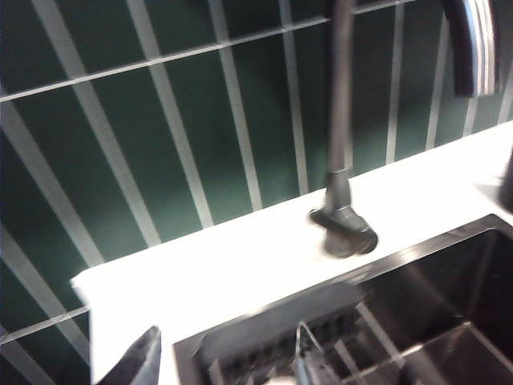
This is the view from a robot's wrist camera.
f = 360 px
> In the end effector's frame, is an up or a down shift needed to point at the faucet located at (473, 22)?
up
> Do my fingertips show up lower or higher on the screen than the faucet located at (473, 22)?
lower
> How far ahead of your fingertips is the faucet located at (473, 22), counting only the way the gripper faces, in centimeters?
15.0 centimeters
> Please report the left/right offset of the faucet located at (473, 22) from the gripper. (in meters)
right: 0.119 meters
